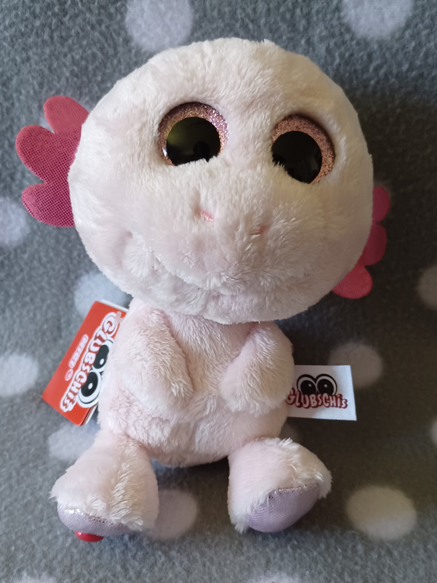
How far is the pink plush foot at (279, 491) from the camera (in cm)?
15.7
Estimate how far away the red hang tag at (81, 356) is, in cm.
17.4
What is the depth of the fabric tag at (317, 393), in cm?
17.1
